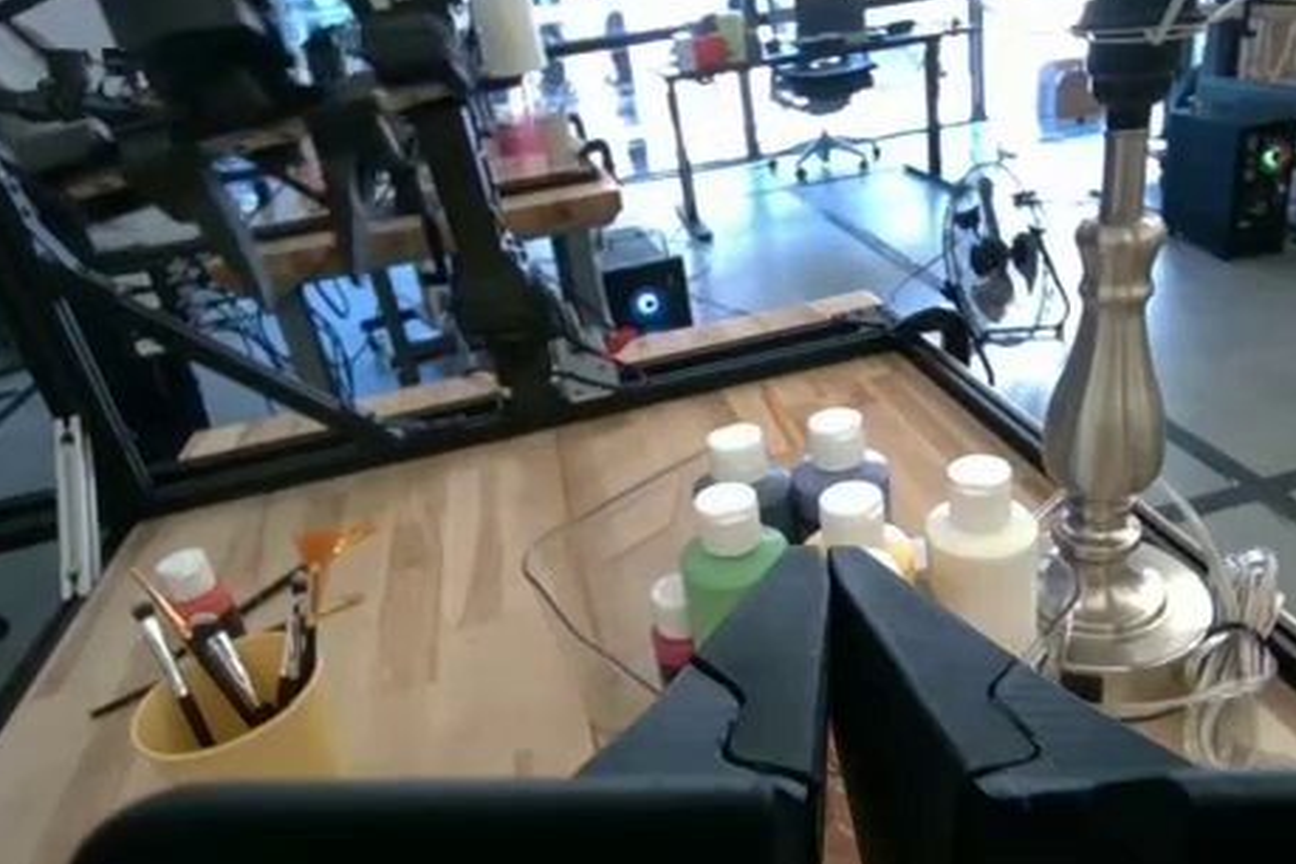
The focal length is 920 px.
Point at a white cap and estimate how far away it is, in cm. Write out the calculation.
Position in the image: (724, 504)
Edges: (728, 484), (728, 554)
Span in the image = 554 − 484 = 70 px
Physical span ≈ 3.0 cm
Depth = focal length × physical span ÷ span in the image = 920 × 3.0 ÷ 70 = 39.4 cm
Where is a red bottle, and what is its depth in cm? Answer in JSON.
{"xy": [667, 642], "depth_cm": 45.7}
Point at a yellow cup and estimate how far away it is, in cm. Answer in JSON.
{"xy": [286, 749], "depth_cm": 40.5}
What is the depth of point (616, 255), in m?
2.014
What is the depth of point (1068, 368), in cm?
46.0
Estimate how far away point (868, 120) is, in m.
4.646
